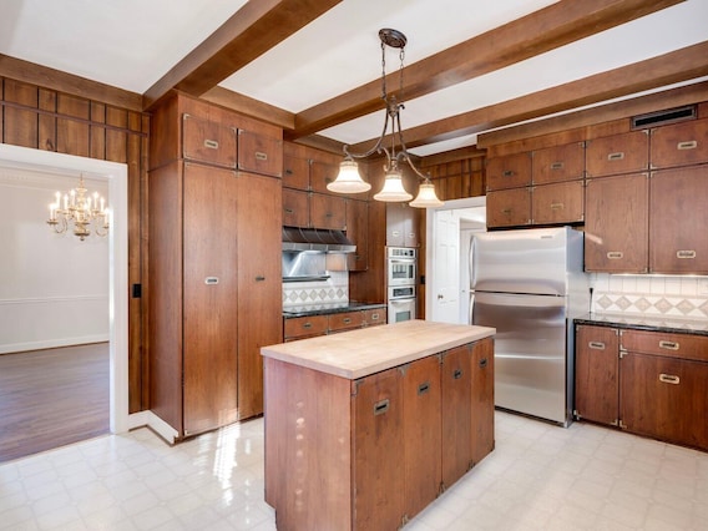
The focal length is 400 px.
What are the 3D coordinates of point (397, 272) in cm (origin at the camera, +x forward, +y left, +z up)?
(499, -53, -8)

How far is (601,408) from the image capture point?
11.3 feet

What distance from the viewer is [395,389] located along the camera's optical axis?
199cm

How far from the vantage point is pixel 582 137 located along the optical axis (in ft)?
12.2

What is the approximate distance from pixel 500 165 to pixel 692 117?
1568 mm

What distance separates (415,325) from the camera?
291cm

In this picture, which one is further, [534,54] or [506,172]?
[506,172]

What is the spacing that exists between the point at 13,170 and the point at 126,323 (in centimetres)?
448

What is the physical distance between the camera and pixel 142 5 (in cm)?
220

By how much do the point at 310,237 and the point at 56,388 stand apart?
3.29m

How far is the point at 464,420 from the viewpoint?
2.53 meters

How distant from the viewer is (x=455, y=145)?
462 centimetres

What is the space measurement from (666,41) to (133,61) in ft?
11.5

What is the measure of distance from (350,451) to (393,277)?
10.7 ft

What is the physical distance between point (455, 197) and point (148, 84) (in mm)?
3397

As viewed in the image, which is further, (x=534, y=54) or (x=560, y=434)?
(x=560, y=434)

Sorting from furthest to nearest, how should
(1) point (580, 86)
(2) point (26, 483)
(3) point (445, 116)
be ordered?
(3) point (445, 116) > (1) point (580, 86) > (2) point (26, 483)

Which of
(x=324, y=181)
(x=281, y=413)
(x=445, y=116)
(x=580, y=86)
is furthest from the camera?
(x=324, y=181)

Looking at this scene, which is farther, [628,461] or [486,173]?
[486,173]

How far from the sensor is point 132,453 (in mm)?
2999

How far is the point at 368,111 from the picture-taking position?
11.0 feet

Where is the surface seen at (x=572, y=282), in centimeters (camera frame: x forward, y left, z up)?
(359, -196, -15)

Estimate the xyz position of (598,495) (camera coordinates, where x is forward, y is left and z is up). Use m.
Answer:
(2.44, -1.49, -1.40)
